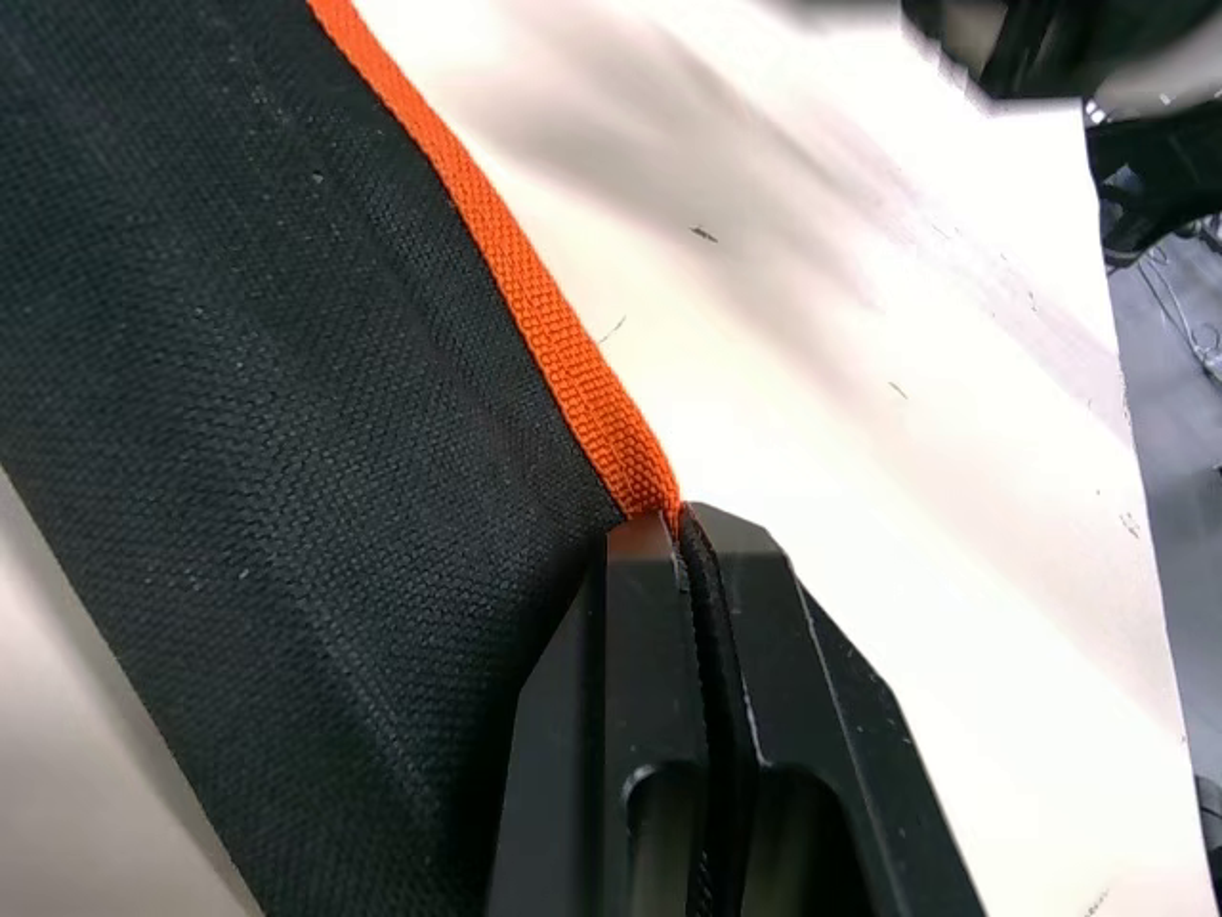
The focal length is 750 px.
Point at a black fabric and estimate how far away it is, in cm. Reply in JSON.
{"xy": [247, 383], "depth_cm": 7.8}
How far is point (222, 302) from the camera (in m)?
0.08
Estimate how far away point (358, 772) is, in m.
0.07
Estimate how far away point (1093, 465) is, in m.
0.22
